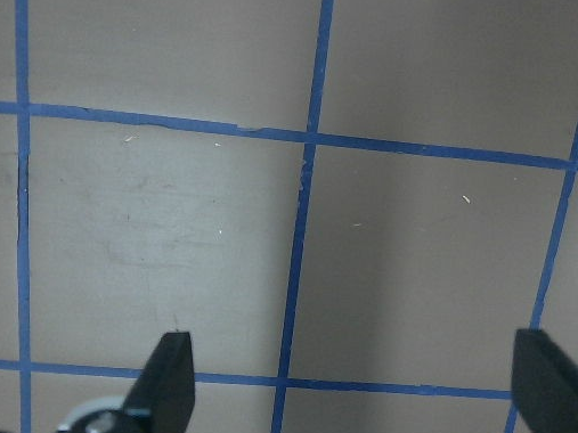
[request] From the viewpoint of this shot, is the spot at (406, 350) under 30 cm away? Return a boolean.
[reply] False
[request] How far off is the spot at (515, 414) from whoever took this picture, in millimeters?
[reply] Around 539 mm
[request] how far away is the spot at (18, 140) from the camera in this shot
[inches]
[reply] Around 18.0 in
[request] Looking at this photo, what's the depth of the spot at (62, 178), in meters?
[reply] Around 0.466 m
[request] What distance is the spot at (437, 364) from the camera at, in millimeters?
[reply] Around 522 mm
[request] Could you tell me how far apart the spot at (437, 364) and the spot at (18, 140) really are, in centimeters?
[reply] Around 43.2 cm
